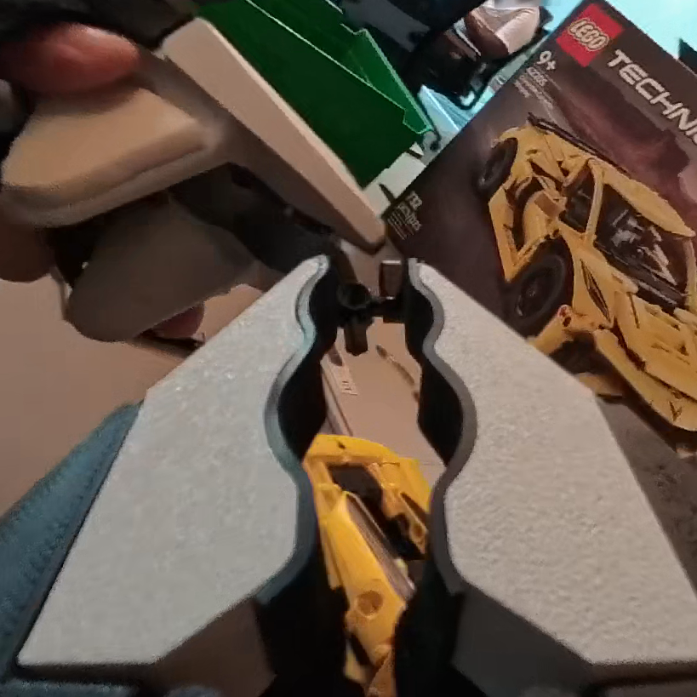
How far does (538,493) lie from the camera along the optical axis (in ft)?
0.263

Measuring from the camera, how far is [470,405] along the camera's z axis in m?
0.094

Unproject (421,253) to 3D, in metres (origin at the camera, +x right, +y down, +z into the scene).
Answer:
(0.070, -0.087, 0.613)

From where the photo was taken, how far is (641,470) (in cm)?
8.3

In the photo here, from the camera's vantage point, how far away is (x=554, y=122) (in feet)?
1.792

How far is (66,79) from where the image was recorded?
0.149m

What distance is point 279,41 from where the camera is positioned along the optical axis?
0.491 meters

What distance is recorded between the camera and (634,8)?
462.6cm

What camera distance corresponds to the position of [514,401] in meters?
0.095

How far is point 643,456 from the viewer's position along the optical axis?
0.085 m
